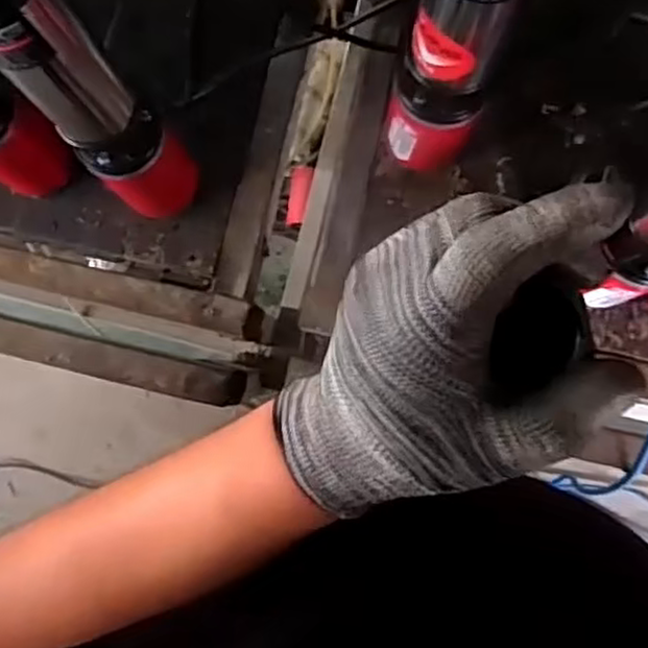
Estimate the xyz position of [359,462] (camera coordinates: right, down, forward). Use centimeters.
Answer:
(1.4, 5.6, 31.0)

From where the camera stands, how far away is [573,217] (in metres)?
0.241

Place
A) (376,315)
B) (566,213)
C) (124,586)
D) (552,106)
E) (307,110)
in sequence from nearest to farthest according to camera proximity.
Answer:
(566,213) < (376,315) < (124,586) < (552,106) < (307,110)

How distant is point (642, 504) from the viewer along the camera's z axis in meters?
1.464

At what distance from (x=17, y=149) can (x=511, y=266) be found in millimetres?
572

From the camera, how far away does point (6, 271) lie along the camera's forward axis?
2.469 ft

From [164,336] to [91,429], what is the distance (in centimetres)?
31.3

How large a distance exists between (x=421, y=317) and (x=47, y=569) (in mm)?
219

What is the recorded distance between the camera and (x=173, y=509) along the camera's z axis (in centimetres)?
34.4

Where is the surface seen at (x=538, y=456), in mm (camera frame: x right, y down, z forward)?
(78, 47, 276)

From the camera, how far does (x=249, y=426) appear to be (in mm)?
347

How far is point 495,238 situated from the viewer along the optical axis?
243 millimetres

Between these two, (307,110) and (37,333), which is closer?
(37,333)

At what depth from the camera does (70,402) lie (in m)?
1.599

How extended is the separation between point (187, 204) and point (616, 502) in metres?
1.090

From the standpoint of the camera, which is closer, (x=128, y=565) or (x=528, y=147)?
(x=128, y=565)

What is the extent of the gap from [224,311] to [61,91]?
0.984 feet

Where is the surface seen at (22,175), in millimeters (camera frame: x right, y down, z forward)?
(-294, -145, 699)

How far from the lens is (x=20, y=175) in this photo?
0.698m

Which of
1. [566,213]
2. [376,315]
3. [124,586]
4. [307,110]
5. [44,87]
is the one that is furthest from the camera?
[307,110]

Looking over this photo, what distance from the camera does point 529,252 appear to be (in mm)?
243

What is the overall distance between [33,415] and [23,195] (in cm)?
96.8
